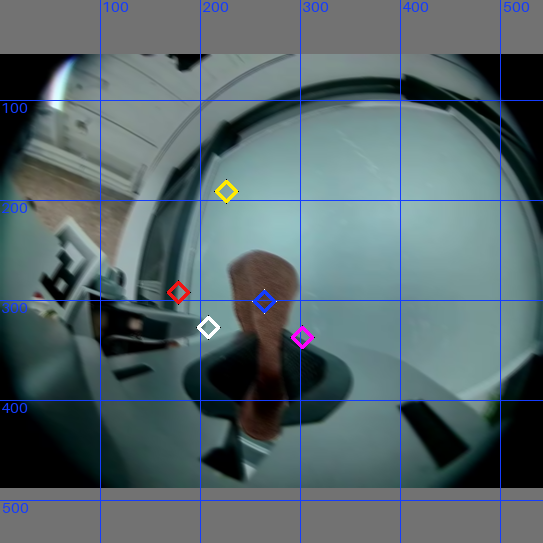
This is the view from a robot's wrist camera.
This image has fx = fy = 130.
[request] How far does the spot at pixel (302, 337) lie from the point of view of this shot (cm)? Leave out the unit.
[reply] 27.8
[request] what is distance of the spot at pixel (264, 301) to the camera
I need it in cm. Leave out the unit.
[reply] 9.8
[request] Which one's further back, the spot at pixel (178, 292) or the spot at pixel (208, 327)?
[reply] spot at pixel (178, 292)
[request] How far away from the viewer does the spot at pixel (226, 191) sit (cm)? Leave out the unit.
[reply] 54.8
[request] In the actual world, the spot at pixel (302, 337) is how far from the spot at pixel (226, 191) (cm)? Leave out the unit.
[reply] 66.4
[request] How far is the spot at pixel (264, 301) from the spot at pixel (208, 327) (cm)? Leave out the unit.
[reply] 46.1
